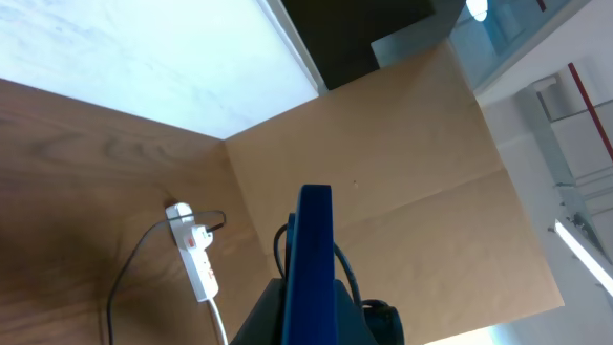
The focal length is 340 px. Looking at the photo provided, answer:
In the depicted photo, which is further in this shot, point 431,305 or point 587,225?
point 587,225

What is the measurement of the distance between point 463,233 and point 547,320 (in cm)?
277.3

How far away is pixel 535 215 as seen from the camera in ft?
9.817

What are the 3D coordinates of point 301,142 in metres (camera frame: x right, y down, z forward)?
(-0.015, -0.096, 1.083)

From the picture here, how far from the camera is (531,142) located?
3.051m

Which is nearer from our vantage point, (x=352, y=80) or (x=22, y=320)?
(x=22, y=320)

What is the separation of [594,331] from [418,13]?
334.2cm

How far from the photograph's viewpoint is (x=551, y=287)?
0.901 metres

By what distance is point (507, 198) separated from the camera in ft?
3.043

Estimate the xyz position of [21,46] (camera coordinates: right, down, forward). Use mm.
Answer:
(-353, -156, 423)

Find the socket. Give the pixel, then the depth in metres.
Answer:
[194,255], 0.692 metres

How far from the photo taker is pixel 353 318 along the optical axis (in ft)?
0.227

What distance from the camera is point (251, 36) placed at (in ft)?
1.981

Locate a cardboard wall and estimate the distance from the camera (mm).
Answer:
[392, 176], 1009 mm

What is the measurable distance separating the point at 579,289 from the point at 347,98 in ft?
10.203

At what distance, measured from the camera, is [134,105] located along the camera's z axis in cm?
69.3

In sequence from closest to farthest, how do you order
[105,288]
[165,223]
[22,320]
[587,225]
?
[22,320] → [105,288] → [165,223] → [587,225]

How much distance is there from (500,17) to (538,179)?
1553mm

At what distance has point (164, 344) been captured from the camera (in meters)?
0.561
